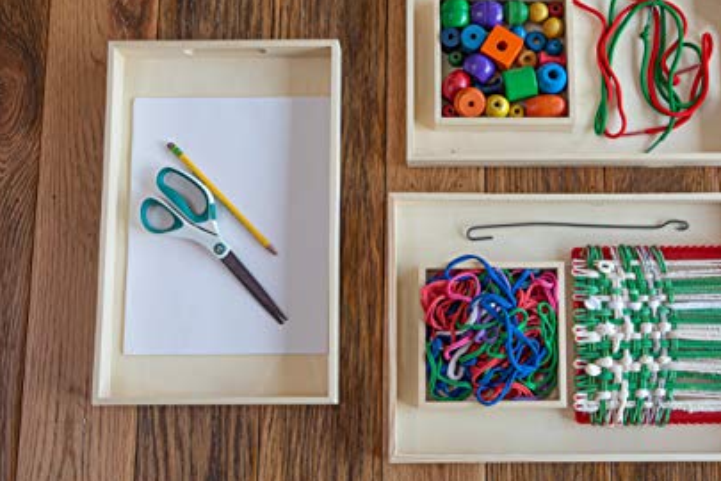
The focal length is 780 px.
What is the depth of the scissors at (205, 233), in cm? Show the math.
Opposite edges: (138, 213), (288, 317)
Physical span across the line of sight ≈ 20.6 cm
Span in pixels = √((288 − 138)² + (317 − 213)²) = 183 px
Depth = focal length × physical span ÷ span in pixels = 780 × 20.6 ÷ 183 = 87.8 cm
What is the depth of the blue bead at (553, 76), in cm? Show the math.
Opposite edges: (552, 62), (552, 94)
Physical span across the line of sight ≈ 3.7 cm
Span in pixels = 94 − 62 = 32 px
Depth = focal length × physical span ÷ span in pixels = 780 × 3.7 ÷ 32 = 90.2 cm
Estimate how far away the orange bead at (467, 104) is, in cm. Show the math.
Opposite edges: (452, 102), (486, 102)
Physical span across the line of sight ≈ 3.8 cm
Span in pixels = 486 − 452 = 34 px
Depth = focal length × physical span ÷ span in pixels = 780 × 3.8 ÷ 34 = 87.2 cm
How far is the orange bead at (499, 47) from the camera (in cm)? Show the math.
Opposite edges: (487, 36), (518, 56)
Physical span across the line of sight ≈ 4.3 cm
Span in pixels = √((518 − 487)² + (56 − 36)²) = 37 px
Depth = focal length × physical span ÷ span in pixels = 780 × 4.3 ÷ 37 = 90.6 cm
